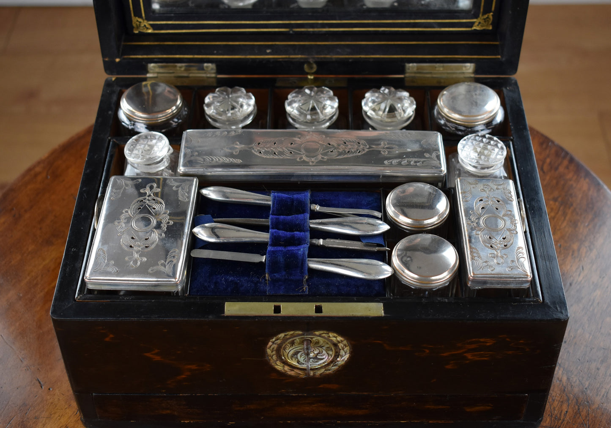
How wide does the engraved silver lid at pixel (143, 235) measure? I'd estimate 59mm.
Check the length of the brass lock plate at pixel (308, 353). I'd guess 50mm.
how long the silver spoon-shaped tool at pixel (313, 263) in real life Best guess, 123mm.
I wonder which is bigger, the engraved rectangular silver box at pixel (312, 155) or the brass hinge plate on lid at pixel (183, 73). the engraved rectangular silver box
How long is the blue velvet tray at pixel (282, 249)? Around 115mm long.
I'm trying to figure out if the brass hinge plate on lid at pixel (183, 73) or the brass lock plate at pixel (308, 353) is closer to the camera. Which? The brass lock plate, I think.
